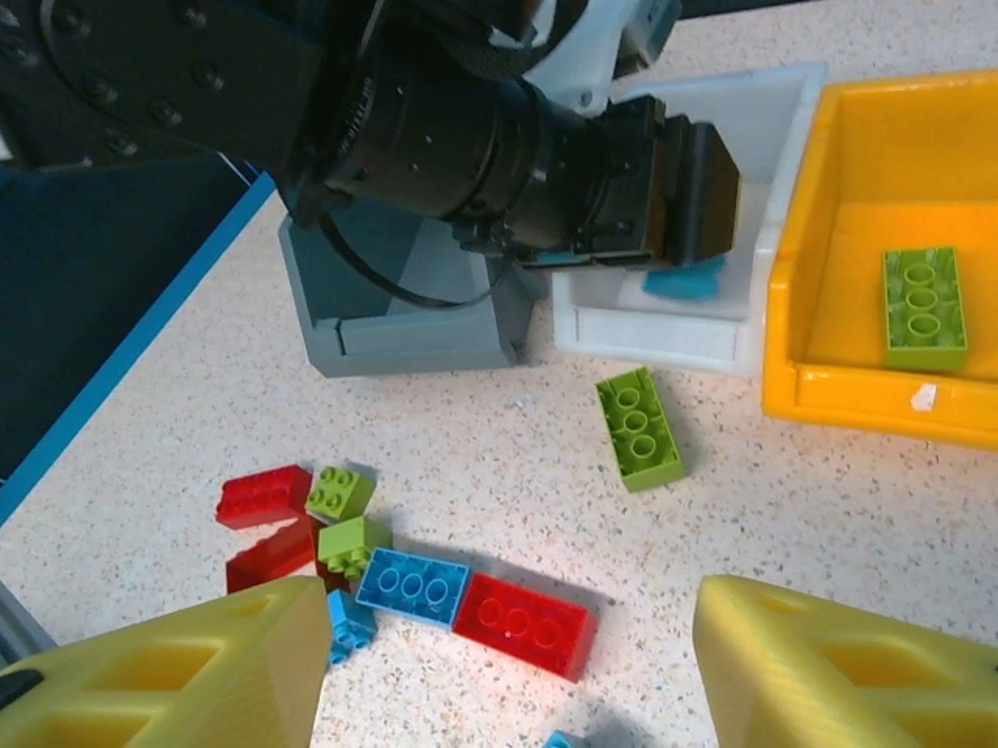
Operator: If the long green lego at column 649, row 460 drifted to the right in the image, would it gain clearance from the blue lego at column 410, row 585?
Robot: yes
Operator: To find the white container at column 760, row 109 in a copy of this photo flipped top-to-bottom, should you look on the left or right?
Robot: right
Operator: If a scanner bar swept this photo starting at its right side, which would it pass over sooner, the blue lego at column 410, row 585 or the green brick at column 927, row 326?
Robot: the green brick
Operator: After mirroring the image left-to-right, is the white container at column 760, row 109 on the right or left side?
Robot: left
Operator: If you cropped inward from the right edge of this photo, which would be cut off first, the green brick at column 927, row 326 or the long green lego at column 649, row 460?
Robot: the green brick
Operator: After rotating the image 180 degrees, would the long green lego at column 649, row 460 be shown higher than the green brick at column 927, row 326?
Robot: yes
